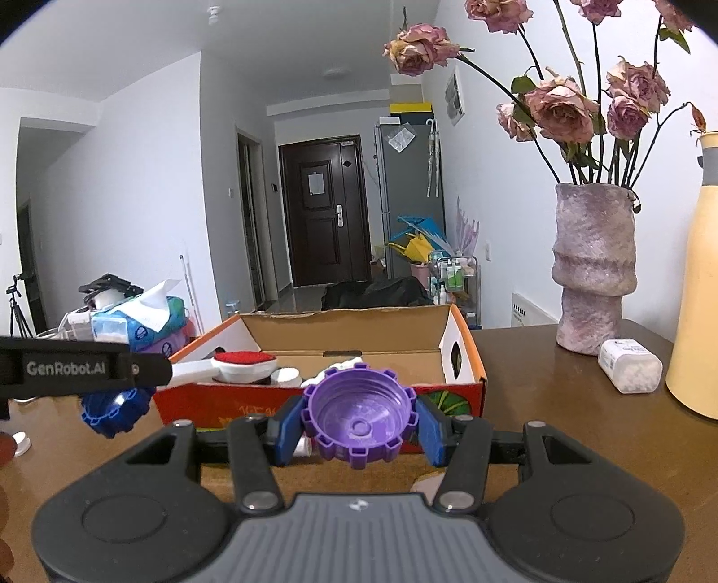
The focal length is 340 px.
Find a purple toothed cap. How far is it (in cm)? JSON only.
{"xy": [359, 415], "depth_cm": 14.4}
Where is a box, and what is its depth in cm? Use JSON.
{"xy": [467, 345], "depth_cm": 32.1}
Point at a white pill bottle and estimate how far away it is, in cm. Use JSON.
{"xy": [628, 366], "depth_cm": 29.2}
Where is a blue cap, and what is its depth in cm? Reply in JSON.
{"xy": [115, 411], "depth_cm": 14.0}
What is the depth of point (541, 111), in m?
0.234
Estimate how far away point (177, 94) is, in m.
2.091
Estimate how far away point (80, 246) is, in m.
2.498
